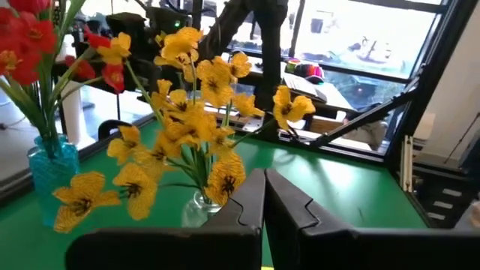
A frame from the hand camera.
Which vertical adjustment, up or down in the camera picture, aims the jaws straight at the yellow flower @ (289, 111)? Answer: up
